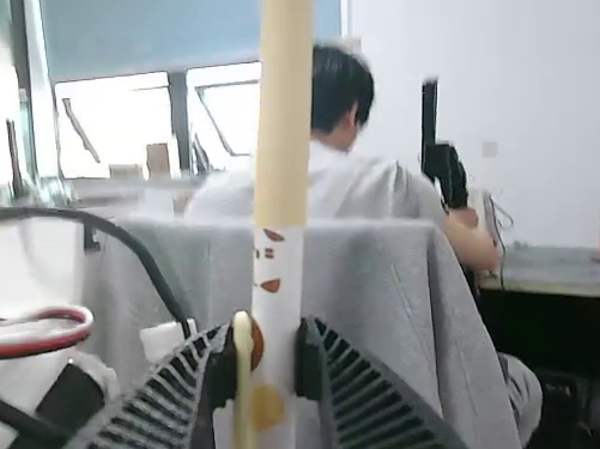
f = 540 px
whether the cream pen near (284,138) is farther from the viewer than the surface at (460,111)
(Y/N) N.
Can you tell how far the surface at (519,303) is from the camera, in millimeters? Approximately 1563 millimeters.
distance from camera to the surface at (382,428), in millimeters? Approximately 93 millimeters.
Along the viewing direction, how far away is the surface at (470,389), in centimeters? Approximately 47.3 centimeters.
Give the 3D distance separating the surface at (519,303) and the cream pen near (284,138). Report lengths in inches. Approximately 62.9 inches.
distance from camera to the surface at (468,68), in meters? Approximately 1.868 meters.
